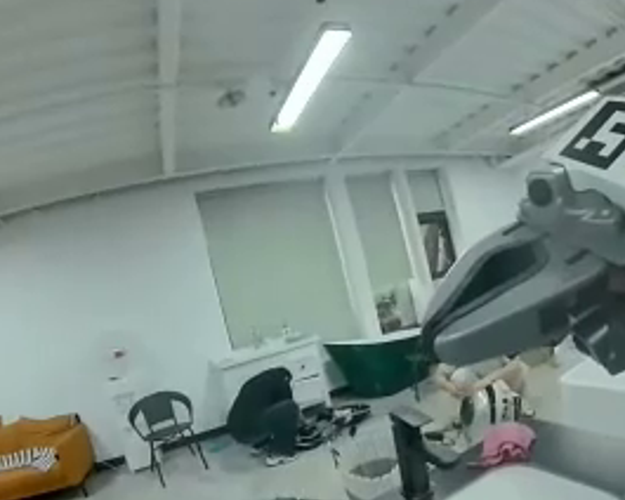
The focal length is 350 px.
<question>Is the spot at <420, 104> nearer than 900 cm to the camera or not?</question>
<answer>yes</answer>
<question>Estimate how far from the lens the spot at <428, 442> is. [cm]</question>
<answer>about 55.5 cm</answer>
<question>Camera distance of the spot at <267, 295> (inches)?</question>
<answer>about 147.5 in</answer>
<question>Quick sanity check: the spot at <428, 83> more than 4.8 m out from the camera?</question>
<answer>no</answer>
